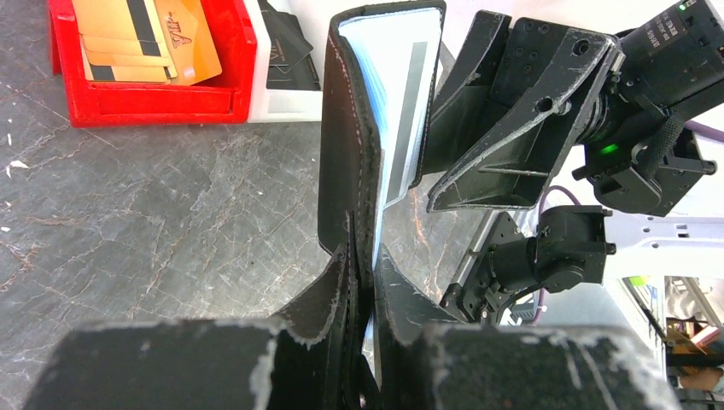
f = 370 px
Query: Not the pixel distance, the real one: how far is the point at (316, 104) from the point at (164, 30)? (Unit: millimetres) Number only.
Result: 136
Query: How far away from the viewer does the point at (672, 114) sit? (Unit: millimetres) Number only.
Result: 249
Query: Distance of the point at (158, 74) from the lens? (Unit: millimetres) Number only.
Result: 284
Query: The point at (314, 120) from the point at (158, 74), distance? (Unit: millimetres) Number only.
Result: 135
Query: What distance is there between the point at (391, 43) and the point at (176, 225)? (Unit: millimetres) Number only.
Result: 216
Query: Given the point at (314, 120) and the point at (176, 225), return the one closer to the camera.
Result: point at (176, 225)
Query: From the viewpoint of this shot, is the point at (391, 43) under 300 millimeters away? Write 1 for yes and 0 for no.
Result: 1
